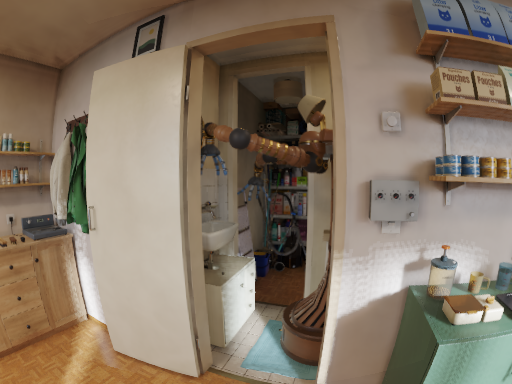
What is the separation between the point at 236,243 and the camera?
94.73 inches

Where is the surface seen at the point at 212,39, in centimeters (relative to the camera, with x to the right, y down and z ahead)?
(-23.5, -82.3, 115.1)

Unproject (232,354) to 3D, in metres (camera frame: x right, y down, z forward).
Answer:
(-0.173, 1.199, 1.555)

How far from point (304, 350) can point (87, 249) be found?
1.80 meters

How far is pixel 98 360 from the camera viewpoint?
124.7 centimetres

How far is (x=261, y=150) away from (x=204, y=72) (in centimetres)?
130.4

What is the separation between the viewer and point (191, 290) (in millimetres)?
1280

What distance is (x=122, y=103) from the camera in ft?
4.06

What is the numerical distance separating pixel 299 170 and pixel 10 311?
3802 millimetres

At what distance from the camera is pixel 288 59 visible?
2058mm

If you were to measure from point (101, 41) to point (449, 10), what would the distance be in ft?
7.57

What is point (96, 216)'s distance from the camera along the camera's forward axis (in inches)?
51.90

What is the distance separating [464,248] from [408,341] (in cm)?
47.3

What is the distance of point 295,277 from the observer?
3.05 m

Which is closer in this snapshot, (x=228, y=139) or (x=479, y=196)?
(x=479, y=196)

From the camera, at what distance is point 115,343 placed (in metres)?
1.39

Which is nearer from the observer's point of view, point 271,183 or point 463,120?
point 463,120

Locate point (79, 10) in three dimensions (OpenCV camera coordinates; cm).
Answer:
(-117.7, -121.1, 103.6)

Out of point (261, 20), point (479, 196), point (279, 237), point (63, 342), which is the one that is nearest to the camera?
point (479, 196)

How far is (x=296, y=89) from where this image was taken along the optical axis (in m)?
2.58

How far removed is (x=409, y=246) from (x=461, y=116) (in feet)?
2.04

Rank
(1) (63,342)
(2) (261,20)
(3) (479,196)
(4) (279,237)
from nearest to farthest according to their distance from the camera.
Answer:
(3) (479,196) < (2) (261,20) < (1) (63,342) < (4) (279,237)

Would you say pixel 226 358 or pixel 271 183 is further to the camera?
pixel 271 183
